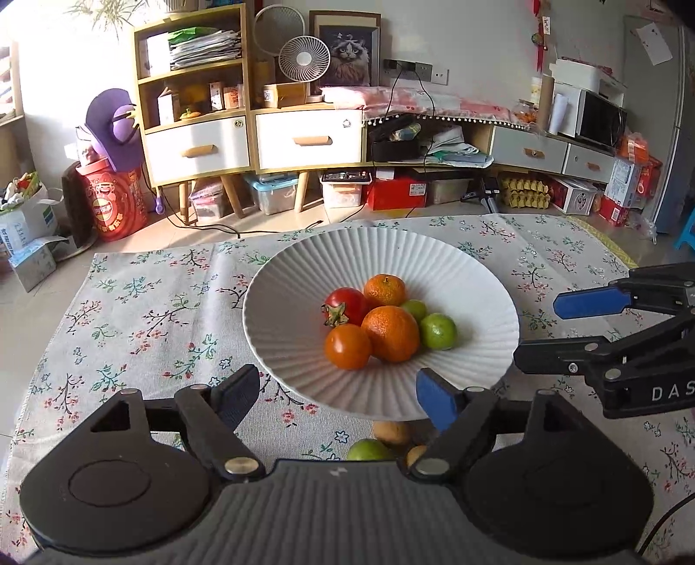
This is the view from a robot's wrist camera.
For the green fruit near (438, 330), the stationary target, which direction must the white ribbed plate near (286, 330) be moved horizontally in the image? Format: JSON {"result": "right"}
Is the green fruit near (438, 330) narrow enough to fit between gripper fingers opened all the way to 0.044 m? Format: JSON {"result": true}
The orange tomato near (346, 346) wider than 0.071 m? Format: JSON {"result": false}
